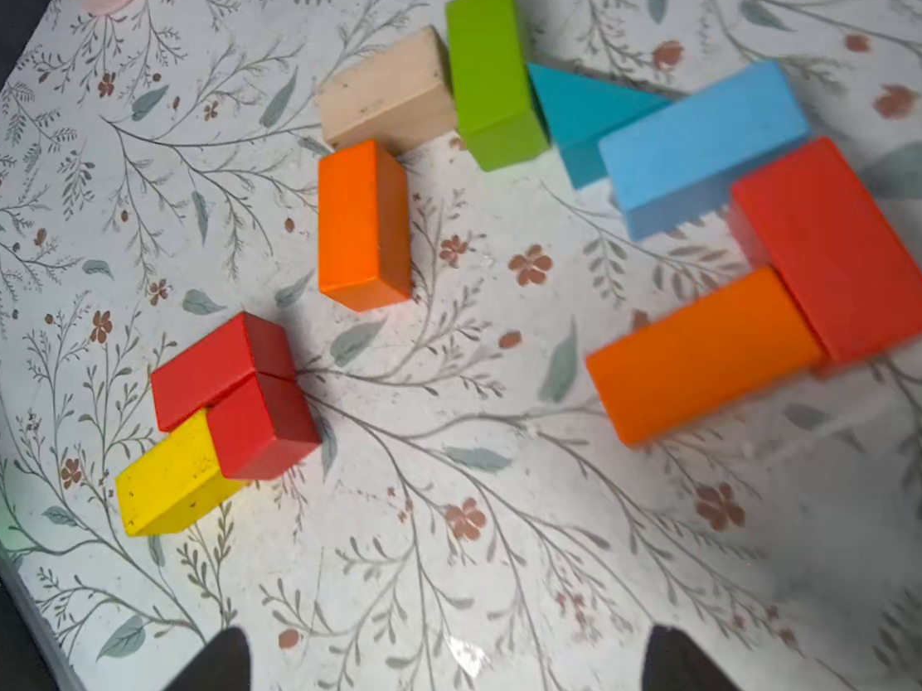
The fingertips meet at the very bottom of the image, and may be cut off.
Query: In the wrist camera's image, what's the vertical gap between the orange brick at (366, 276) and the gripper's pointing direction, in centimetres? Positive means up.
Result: 1.2
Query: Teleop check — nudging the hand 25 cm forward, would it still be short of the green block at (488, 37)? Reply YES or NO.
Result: NO
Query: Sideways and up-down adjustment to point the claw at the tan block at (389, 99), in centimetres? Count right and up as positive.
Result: (-3.0, 6.9)
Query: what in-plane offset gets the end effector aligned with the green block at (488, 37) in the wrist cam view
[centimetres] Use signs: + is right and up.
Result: (1.1, 9.0)
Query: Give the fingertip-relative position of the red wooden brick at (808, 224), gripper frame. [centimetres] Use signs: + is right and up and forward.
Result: (10.2, 4.5, 9.8)
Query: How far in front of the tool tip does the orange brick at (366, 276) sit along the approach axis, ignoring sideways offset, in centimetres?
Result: 14.4
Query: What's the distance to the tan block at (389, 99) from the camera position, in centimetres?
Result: 23.4
